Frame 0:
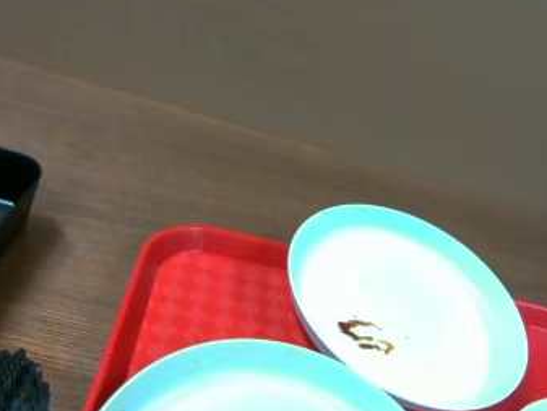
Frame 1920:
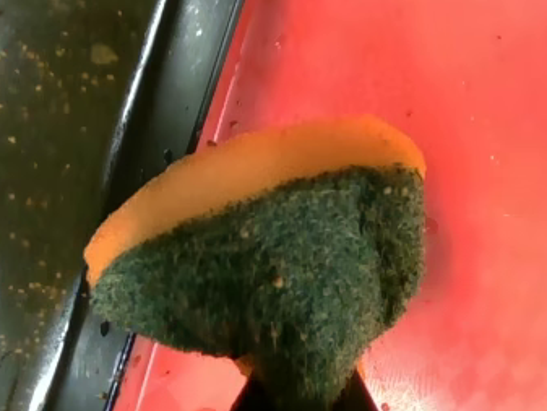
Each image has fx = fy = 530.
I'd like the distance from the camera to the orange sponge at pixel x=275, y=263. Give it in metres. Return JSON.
{"value_m": 0.075}
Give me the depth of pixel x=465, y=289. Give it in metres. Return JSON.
{"value_m": 0.171}
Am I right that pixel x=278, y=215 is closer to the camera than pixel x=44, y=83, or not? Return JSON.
{"value": true}
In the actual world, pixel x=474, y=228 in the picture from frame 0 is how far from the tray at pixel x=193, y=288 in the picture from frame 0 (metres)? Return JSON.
{"value_m": 0.350}
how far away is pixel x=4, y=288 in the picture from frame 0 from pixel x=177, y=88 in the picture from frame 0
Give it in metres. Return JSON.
{"value_m": 0.345}
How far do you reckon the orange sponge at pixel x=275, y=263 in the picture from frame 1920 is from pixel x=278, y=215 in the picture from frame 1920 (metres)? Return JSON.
{"value_m": 0.007}
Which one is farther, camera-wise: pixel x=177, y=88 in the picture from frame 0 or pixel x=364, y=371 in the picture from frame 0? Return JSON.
{"value": "pixel x=177, y=88 in the picture from frame 0"}
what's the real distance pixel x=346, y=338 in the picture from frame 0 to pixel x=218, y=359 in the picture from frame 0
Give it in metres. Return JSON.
{"value_m": 0.096}
